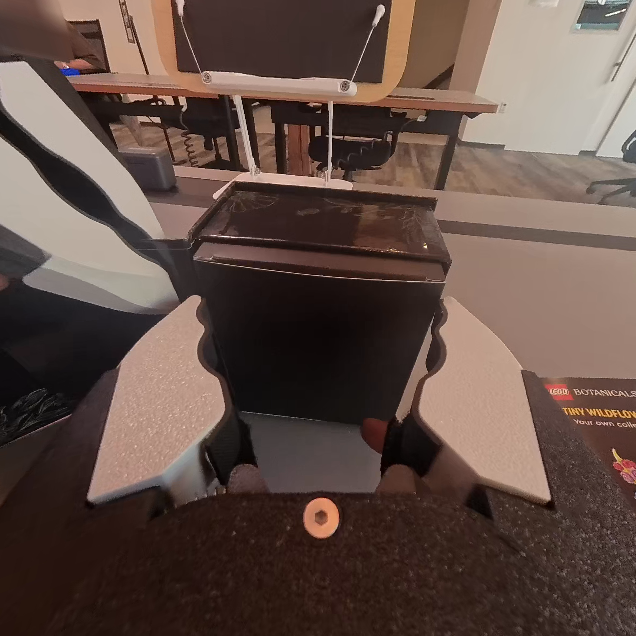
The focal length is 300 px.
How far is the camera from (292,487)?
17.6cm

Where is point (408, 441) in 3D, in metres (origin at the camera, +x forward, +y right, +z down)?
(0.076, 0.023, 0.031)

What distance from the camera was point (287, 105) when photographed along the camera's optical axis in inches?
57.77

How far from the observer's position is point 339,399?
0.178m

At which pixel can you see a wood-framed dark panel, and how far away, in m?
(279, 13), 0.373 m

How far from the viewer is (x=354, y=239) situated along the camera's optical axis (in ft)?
0.421

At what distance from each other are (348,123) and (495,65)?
3.236m

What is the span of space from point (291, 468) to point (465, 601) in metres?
0.155

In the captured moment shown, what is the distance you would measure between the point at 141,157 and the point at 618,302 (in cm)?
67.7

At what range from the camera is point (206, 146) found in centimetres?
228.0

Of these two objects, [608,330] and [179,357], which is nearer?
[179,357]

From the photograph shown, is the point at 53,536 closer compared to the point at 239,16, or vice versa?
the point at 53,536

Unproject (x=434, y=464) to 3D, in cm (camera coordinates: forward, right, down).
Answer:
(6.9, 2.7, 3.4)

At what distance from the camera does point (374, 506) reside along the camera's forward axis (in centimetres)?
5.2

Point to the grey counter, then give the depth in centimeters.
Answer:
(548, 302), 31.0 centimeters

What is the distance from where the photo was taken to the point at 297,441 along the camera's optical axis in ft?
0.644

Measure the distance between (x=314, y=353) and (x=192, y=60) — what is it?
0.483 metres

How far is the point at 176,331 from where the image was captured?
0.100m

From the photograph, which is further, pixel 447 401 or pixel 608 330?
pixel 608 330

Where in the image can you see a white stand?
(290, 183)
